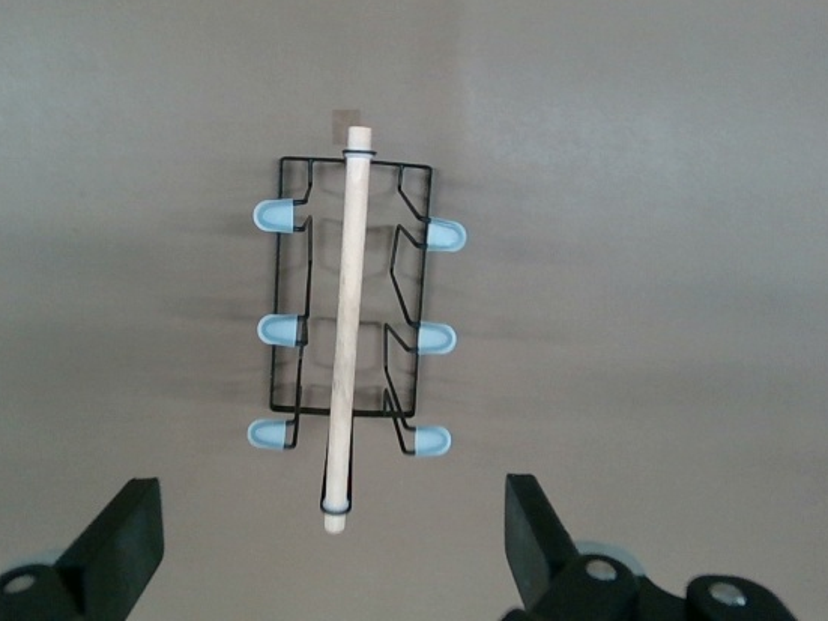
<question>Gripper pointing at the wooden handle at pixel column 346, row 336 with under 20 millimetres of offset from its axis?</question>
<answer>yes</answer>
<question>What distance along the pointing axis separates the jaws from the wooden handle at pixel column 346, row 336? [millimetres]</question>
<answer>Something like 174 millimetres.</answer>
